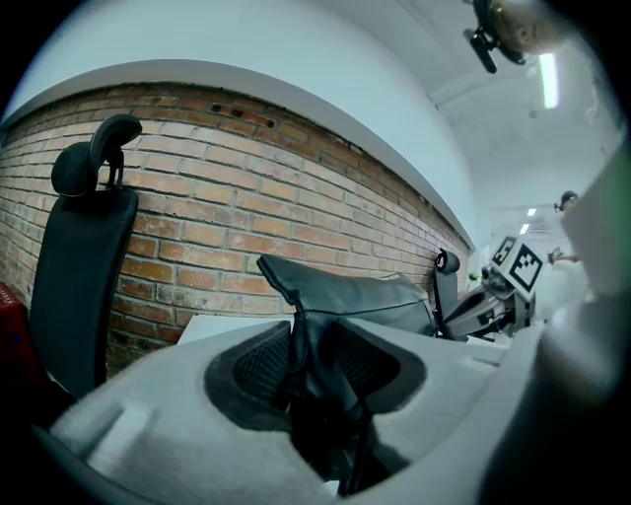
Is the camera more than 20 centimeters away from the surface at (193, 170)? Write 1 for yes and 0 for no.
1
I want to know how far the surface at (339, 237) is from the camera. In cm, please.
53.8 centimeters
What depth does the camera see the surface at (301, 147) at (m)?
0.458 meters
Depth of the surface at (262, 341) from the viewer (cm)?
6.9 centimeters
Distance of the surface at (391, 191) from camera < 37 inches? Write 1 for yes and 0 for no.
1
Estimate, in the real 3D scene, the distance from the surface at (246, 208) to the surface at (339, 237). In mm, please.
325 millimeters
